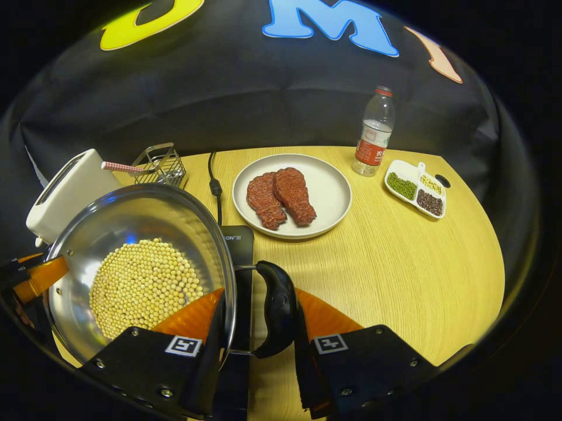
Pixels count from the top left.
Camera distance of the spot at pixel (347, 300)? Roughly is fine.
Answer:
About 22 cm from the camera.
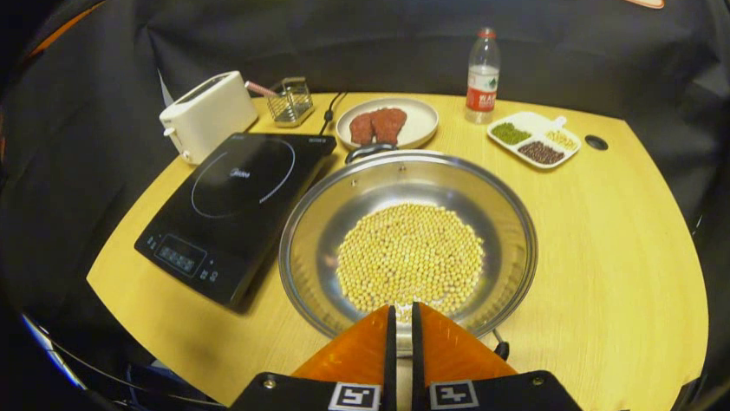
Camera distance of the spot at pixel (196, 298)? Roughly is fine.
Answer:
About 31 cm from the camera.
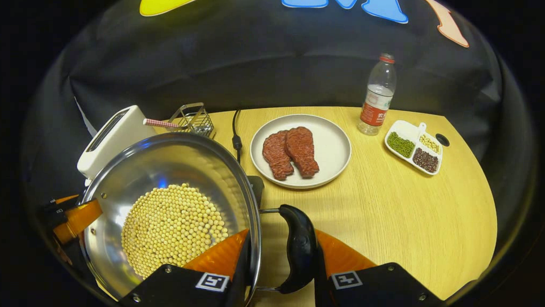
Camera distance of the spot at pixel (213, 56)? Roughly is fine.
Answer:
About 36 cm from the camera.
